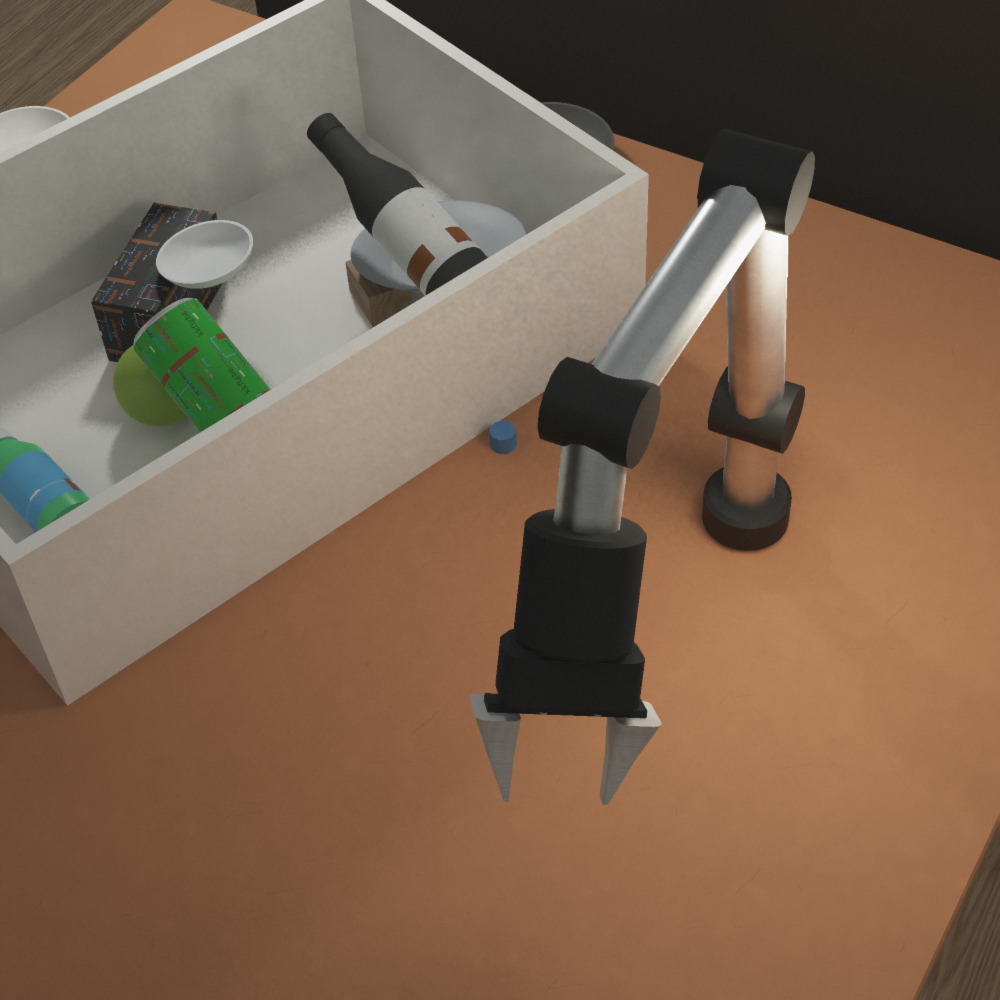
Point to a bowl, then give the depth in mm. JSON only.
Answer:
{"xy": [205, 254], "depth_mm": 1509}

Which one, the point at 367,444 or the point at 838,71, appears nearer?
the point at 367,444

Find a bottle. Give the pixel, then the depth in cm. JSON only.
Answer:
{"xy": [35, 483], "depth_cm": 137.6}

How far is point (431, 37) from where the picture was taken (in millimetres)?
1547

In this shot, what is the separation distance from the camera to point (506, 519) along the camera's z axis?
140.0cm

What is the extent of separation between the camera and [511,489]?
4.662 ft

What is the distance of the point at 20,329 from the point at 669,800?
747 millimetres

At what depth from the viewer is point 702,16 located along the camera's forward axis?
172.9 cm

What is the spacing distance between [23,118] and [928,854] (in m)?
1.145

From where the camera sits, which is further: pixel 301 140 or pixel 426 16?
pixel 426 16

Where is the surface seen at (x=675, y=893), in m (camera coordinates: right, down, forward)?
(0.120, 0.268, 1.178)

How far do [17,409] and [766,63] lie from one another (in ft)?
2.646

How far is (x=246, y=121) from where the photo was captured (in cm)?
161.3

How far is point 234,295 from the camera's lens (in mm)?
1583

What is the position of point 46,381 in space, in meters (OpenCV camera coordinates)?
(-0.399, -0.104, 1.520)

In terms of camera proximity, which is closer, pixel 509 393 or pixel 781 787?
pixel 781 787

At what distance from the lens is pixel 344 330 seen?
5.073 feet

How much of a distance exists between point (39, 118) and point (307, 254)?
1.152ft

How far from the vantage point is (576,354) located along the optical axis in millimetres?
1492
